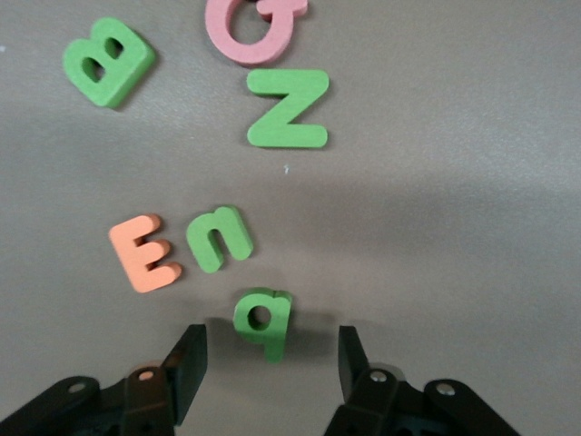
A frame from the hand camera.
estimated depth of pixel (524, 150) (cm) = 14.7
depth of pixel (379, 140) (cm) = 14.7
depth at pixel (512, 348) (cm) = 16.4
